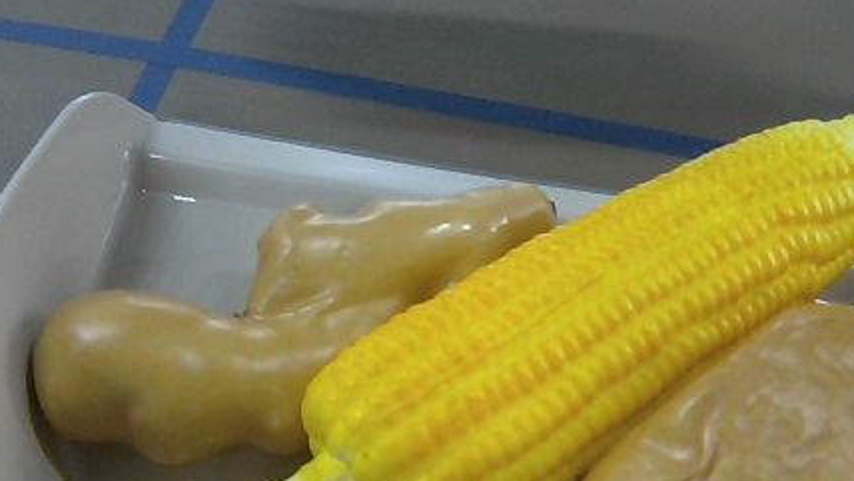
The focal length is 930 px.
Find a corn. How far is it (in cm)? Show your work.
Position in the image: (603, 350)
Opposite edges: (499, 259), (620, 428)
Apparent size = sqrt((620 - 499)^2 + (428 - 259)^2) = 208 px
Real size: about 4.3 cm
Depth = focal length * real size / apparent size = 930 * 4.3 / 208 = 19.2 cm
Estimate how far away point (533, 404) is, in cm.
17.9
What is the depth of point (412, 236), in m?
0.214
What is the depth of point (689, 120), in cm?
29.0
